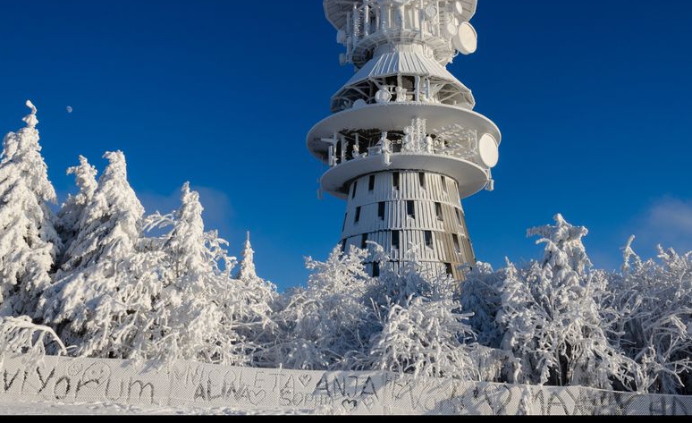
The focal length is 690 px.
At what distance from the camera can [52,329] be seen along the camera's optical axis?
2057cm

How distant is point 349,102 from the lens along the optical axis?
122 ft

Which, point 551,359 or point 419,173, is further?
point 419,173

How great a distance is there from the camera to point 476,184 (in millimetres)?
37104

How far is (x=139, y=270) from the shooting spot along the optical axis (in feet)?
71.3

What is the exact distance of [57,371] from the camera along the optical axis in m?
19.8

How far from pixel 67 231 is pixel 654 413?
792 inches

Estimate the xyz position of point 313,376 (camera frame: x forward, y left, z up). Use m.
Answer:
(20.57, 0.96, -4.90)

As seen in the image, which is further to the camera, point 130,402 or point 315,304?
point 315,304

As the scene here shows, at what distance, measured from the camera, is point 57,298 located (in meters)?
21.1

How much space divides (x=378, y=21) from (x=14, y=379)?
27244 millimetres

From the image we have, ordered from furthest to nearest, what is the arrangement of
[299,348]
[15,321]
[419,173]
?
[419,173] > [299,348] > [15,321]

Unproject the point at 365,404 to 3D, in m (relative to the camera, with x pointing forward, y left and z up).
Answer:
(20.36, -0.57, -5.67)

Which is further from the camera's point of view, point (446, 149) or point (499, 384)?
point (446, 149)

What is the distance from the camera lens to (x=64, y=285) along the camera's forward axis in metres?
21.3

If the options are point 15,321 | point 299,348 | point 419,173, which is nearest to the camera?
point 15,321

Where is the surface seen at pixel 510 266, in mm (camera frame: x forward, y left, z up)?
(23403, -5665, -1902)

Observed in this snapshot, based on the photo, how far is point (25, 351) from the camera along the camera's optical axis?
20.8 metres

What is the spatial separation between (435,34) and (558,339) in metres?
21.8

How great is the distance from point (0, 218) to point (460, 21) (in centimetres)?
2917

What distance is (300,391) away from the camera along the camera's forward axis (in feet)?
66.8

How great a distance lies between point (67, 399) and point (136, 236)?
5669 mm

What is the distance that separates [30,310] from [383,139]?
1784 centimetres
